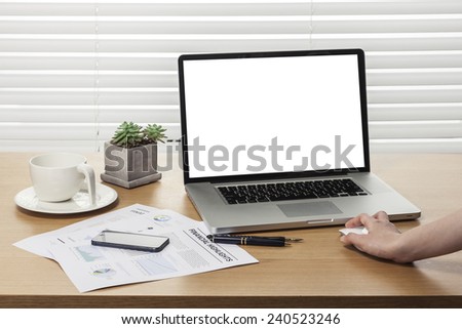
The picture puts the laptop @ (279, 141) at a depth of 2.08 metres.
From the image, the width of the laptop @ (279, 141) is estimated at 0.35 metres.
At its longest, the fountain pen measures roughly 0.14 metres.
